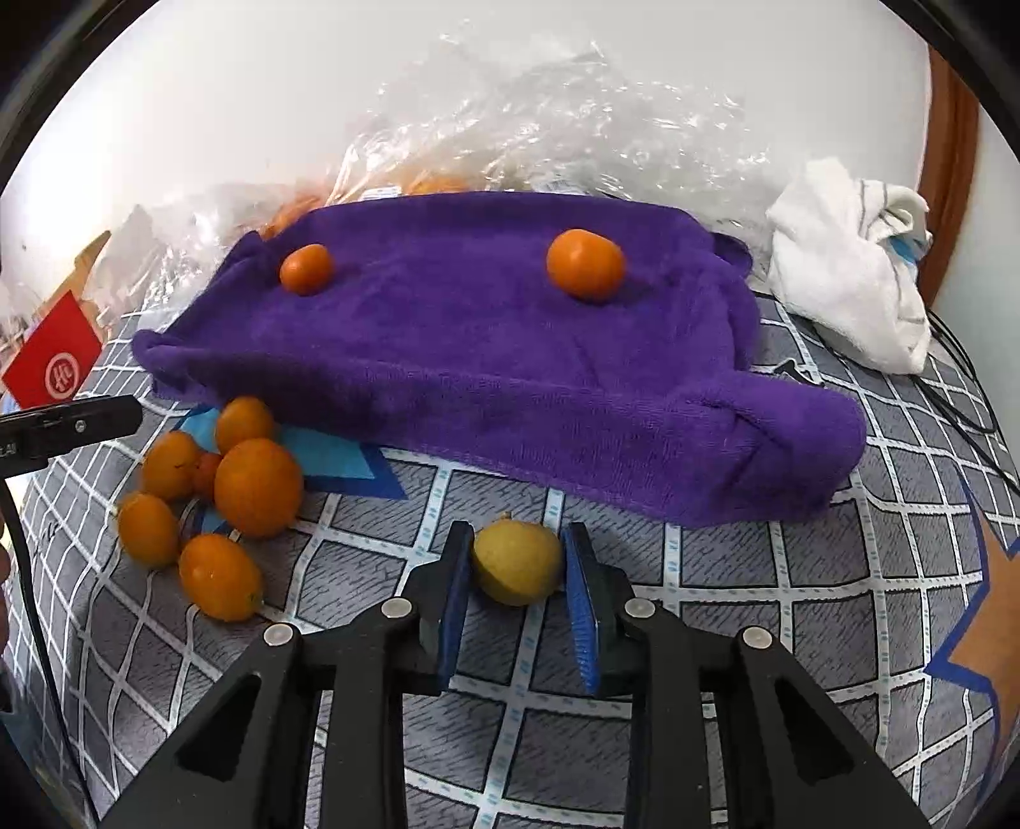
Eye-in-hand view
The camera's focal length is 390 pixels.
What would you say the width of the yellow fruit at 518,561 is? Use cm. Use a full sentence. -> The yellow fruit at 518,561 measures 2.5 centimetres across.
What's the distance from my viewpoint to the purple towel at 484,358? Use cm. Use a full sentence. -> The estimated depth of the purple towel at 484,358 from the camera is 18.2 centimetres.
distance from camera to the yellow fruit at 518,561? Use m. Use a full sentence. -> The z-distance from the camera to the yellow fruit at 518,561 is 0.101 metres.
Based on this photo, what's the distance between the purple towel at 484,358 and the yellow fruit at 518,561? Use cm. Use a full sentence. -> Between the purple towel at 484,358 and the yellow fruit at 518,561, the distance is 10.8 centimetres.
